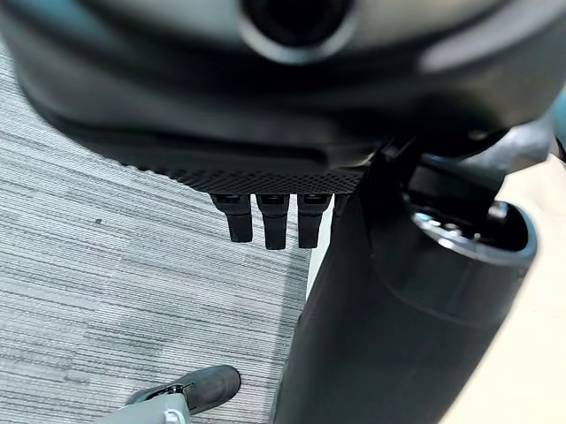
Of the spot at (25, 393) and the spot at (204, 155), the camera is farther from the spot at (25, 393).
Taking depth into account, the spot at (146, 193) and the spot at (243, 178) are 62 cm apart.
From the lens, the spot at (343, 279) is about 6 cm away.
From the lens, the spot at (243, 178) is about 8 cm away.
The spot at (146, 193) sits 61 cm from the camera.
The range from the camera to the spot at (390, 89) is 4 cm.
